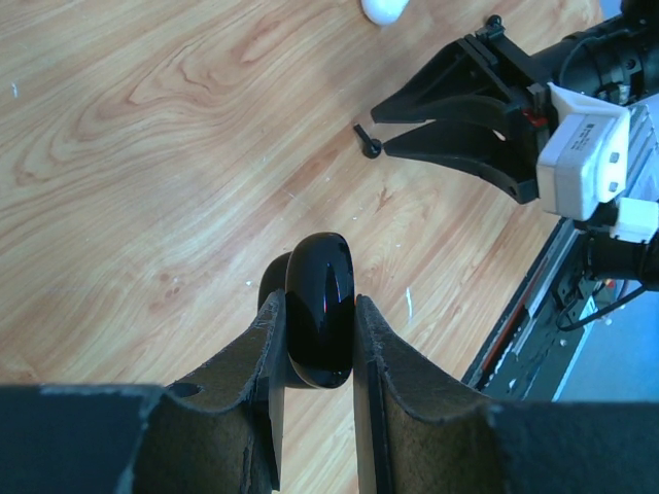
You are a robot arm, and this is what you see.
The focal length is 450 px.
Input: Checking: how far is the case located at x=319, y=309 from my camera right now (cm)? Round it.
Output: ~14 centimetres.
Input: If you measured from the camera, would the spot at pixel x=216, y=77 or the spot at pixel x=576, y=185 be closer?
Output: The spot at pixel x=576, y=185.
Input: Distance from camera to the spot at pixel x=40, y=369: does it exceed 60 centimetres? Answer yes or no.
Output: No.
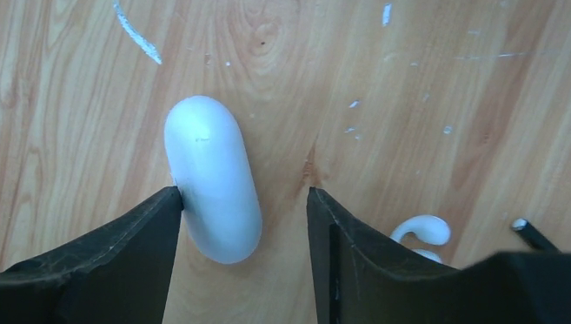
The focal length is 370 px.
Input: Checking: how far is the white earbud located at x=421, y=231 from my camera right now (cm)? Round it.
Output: ~16 centimetres.
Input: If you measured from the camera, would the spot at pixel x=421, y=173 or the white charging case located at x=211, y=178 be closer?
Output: The white charging case located at x=211, y=178.
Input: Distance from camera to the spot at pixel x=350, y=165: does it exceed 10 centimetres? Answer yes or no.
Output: Yes.
